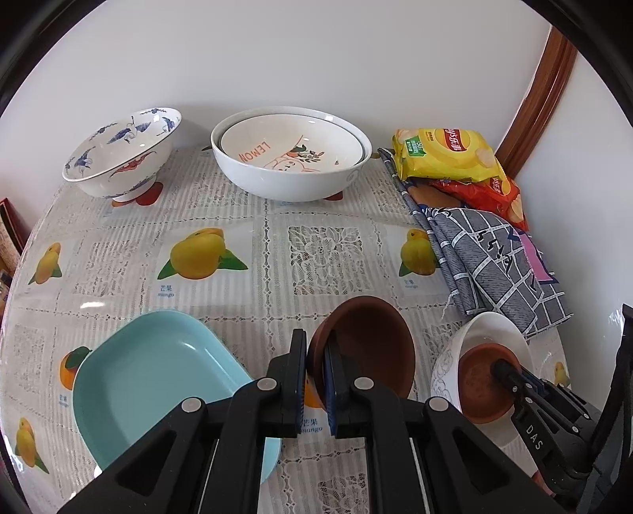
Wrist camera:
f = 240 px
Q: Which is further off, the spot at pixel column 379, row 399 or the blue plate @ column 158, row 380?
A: The blue plate @ column 158, row 380
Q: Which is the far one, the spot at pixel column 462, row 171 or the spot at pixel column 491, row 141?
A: The spot at pixel column 491, row 141
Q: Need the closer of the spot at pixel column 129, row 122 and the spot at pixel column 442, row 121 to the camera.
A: The spot at pixel column 129, row 122
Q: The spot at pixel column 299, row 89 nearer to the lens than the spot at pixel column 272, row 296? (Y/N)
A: N
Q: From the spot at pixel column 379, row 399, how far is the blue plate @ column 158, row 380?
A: 16.3 cm
